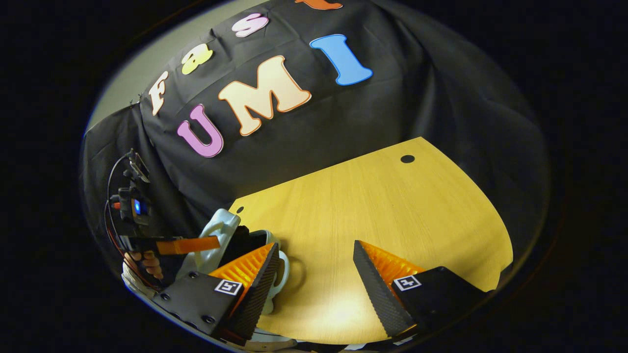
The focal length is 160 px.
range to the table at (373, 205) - 42.8 cm
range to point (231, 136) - 68.2 cm
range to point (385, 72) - 46.3 cm
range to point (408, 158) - 51.1 cm
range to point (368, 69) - 46.9 cm
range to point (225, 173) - 81.1 cm
